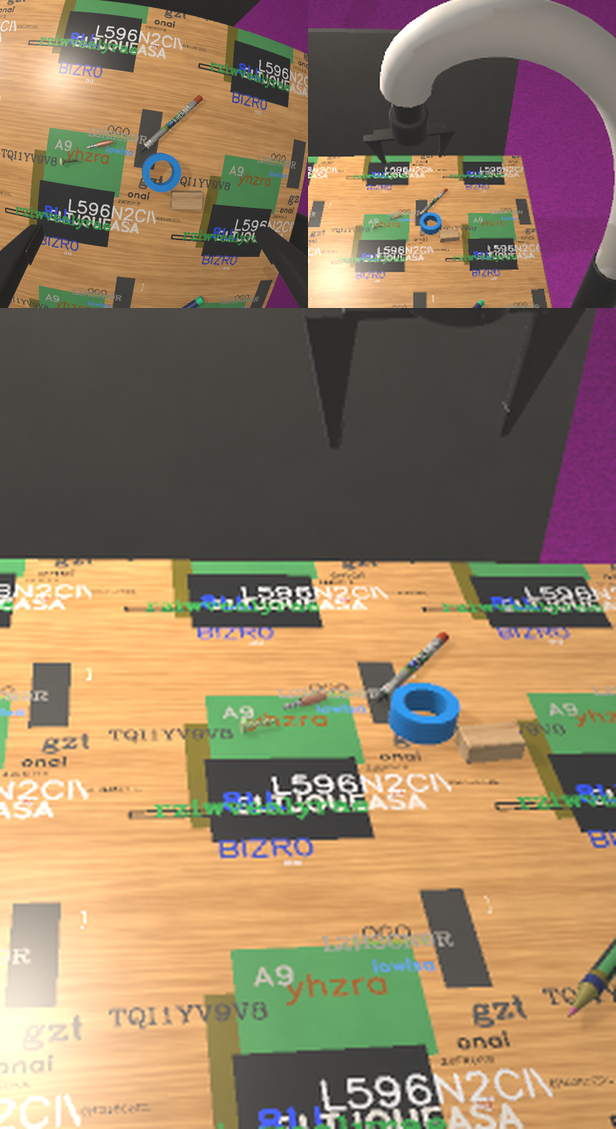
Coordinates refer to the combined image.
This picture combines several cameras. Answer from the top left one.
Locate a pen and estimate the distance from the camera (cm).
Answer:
(171,123), 32.1 cm

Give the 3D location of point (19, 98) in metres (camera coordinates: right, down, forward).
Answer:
(-0.183, -0.076, 0.302)

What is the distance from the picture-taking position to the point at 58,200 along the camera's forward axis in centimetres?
31.8

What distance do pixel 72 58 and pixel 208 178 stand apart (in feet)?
0.813

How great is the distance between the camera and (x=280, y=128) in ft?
1.151

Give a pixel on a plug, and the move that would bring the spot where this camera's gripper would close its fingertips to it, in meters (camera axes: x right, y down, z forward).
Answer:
[101, 144], offset (-0.066, -0.049, 0.206)

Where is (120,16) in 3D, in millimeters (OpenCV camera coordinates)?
(-44, -192, 311)

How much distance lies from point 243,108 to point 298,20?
1507 mm

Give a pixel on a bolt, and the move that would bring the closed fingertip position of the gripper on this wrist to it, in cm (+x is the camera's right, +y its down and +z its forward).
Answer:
[67, 161], offset (-11.2, -2.7, 20.2)

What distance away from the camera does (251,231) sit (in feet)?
1.168

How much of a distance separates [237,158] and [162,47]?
0.187 m

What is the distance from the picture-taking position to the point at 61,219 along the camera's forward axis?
0.320 m

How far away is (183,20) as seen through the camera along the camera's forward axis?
322 mm

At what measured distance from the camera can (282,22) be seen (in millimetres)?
1285

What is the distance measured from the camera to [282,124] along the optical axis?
351mm

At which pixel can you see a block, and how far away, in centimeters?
(186, 200), 32.2 centimeters

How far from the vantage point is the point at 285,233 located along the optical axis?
36.5 centimetres
